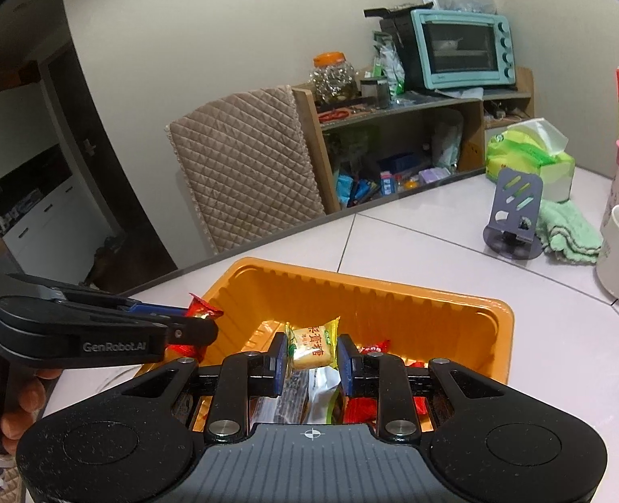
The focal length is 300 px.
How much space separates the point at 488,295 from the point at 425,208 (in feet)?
0.641

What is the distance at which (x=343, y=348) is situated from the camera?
11.6cm

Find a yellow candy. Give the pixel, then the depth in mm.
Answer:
[312,346], 142 mm

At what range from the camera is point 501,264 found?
30.6 centimetres

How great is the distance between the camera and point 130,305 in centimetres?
18.2

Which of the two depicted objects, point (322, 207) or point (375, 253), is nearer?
point (375, 253)

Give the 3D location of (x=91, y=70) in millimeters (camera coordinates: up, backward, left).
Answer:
(750, -805, 878)

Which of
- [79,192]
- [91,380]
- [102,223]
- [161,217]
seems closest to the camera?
[91,380]

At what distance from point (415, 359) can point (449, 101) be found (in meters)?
0.883

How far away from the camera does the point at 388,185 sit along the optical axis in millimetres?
1032

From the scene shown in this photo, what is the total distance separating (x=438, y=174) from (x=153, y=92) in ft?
3.683

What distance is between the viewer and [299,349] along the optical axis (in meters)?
0.141

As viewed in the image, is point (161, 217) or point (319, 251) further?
point (161, 217)

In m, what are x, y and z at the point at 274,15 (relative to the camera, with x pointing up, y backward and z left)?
(0.898, -0.877, 0.133)

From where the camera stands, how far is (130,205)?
101.66 inches

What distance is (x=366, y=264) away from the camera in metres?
0.371

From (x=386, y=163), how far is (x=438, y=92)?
369 mm

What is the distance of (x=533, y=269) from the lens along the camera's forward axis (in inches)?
11.17
